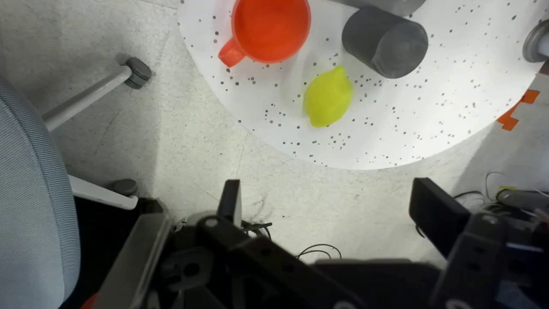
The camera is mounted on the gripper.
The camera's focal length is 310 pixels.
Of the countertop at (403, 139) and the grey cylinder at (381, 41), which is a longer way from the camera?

Between the countertop at (403, 139) and the grey cylinder at (381, 41), the greater distance from the camera belongs to the countertop.

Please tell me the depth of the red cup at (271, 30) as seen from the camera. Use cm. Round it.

From the lens, the red cup at (271, 30) is about 24 cm away.

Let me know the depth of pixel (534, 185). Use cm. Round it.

From where the picture was taken, pixel (534, 185) is about 131 cm away.

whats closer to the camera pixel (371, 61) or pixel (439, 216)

Between pixel (371, 61) and pixel (439, 216), the one closer to the camera is pixel (439, 216).

